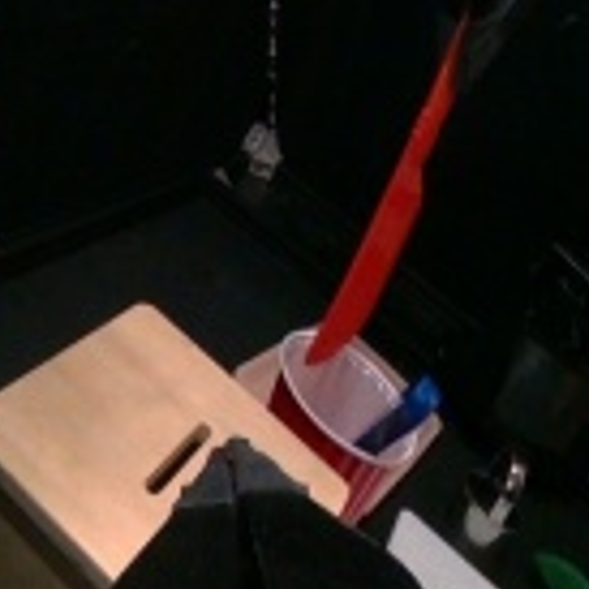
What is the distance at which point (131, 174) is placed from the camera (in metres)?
0.739

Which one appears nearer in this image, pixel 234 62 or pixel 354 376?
pixel 354 376

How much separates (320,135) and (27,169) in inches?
23.82

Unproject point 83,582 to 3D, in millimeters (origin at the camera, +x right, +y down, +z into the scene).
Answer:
(-86, 88, 258)

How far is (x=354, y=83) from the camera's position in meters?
1.073

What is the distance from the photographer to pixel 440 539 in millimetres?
610

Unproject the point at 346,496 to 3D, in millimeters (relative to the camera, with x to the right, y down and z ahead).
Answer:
(27, 81, 352)

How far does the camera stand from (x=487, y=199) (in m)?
1.047

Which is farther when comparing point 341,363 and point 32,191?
point 32,191

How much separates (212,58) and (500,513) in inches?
19.72

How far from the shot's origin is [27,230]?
60.2 centimetres

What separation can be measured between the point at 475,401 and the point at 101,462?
2.038 feet

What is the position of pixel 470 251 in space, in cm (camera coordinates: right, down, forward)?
(26.9, -4.7, 106.7)

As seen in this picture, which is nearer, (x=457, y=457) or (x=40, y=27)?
(x=40, y=27)

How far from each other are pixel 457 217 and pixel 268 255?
358 mm

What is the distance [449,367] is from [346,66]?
414 mm

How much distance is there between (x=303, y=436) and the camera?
0.406 metres

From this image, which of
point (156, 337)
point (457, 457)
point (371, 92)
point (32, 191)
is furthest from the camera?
point (371, 92)

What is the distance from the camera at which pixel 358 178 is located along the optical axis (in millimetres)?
1094

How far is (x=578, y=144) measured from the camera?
99.3 cm

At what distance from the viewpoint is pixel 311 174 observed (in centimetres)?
111.9

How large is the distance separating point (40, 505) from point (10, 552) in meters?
0.041

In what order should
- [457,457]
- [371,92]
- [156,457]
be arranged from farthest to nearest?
[371,92] → [457,457] → [156,457]
